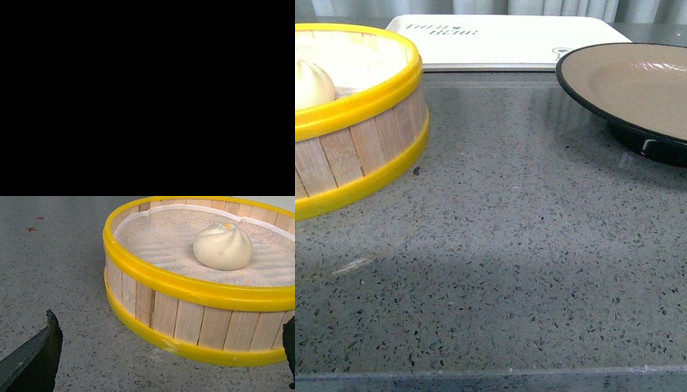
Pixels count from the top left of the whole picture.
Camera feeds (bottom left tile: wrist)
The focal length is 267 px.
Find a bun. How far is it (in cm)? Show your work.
Location: (223, 246)
Edge pixels: (192, 246), (252, 246)
Apparent span = 252 - 192 = 60 px
Physical span: about 5.8 cm
Depth = focal length * physical span / apparent span = 267 * 5.8 / 60 = 25.8 cm
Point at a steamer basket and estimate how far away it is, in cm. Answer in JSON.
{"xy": [153, 305], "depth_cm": 19.2}
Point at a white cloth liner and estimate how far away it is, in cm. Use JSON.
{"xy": [160, 242], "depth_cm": 30.5}
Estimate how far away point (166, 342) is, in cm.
20.0
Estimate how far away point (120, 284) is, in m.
0.21
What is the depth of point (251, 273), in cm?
25.6
